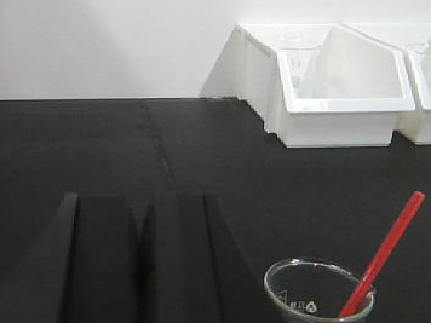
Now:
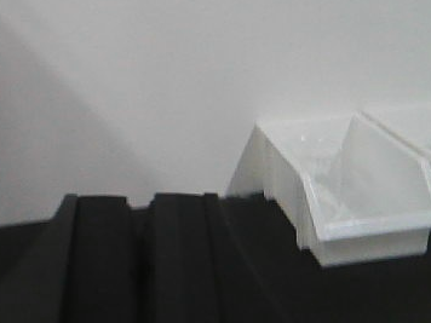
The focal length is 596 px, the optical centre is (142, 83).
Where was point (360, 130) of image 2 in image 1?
[337, 38]
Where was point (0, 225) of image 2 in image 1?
out of view
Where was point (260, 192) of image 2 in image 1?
[233, 96]
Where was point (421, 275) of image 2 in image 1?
[383, 158]
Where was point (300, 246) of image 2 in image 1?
[268, 130]
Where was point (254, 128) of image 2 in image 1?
[234, 29]
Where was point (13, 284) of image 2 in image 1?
on the gripper
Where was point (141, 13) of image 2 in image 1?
out of view
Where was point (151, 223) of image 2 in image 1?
on the gripper
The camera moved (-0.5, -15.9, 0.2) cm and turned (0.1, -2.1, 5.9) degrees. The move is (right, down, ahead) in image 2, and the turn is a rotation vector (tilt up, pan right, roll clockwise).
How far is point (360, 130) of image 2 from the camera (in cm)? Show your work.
Match in image 1: (337, 38)
Lens distortion: small
Corrected for the turn = (337, 38) rotated by (-0.1, 2.1, -5.9) degrees = (356, 17)
Shift in y = 17 − 130 = -113 px
Pixels from centre = 17 − 83 = -66 px
Depth = (focal length × move down − pixels from centre × move ahead) / shift = (596 × (-15.9) − (-66) × 0.2) / (-113) = (-9476.4 − (-13.2)) / (-113) = -9463.2 / (-113) = 83.7 cm
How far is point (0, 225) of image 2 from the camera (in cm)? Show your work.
Match in image 1: out of view, so can't triangulate
Depth by eye ≈ 86.8 cm
